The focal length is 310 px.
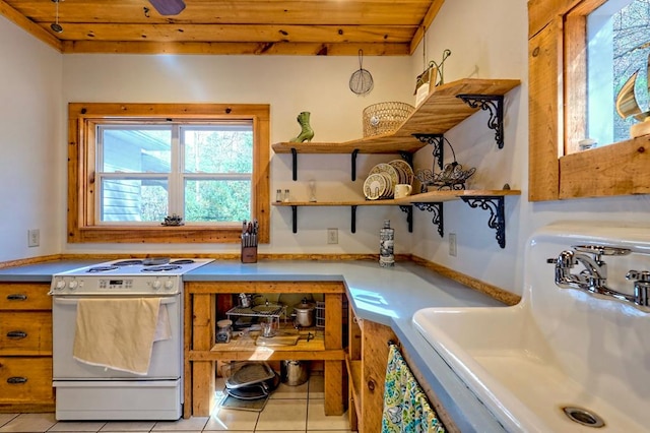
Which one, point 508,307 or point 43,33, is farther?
point 43,33

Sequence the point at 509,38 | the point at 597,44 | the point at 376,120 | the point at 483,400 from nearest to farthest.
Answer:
the point at 483,400, the point at 597,44, the point at 509,38, the point at 376,120

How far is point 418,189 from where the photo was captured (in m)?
2.25

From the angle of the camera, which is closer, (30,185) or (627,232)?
(627,232)

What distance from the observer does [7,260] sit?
2.06 meters

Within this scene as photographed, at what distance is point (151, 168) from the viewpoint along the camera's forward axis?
2.56m

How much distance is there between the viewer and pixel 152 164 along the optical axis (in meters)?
2.56

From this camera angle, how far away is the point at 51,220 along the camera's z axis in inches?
93.8

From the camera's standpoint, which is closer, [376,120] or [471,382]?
[471,382]

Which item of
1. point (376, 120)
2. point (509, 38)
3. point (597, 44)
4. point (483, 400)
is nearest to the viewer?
point (483, 400)

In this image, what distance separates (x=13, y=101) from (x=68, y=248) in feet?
3.57

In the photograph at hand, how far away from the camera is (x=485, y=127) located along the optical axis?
1.40 meters

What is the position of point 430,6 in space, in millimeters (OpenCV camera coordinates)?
(680, -1358, 2012)

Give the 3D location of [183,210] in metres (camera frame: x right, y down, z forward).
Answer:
(-1.16, -0.05, 2.55)

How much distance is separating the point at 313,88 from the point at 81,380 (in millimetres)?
2434

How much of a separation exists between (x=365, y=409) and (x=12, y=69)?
2.98 meters

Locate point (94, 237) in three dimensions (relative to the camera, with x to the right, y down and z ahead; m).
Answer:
(-1.81, 0.16, 2.45)

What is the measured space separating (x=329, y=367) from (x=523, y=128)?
1584 millimetres

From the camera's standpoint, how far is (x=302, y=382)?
86.1 inches

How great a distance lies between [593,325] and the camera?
76cm

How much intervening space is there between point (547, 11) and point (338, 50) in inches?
66.0

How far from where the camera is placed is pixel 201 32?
2303 millimetres

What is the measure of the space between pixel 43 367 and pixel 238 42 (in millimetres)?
2534
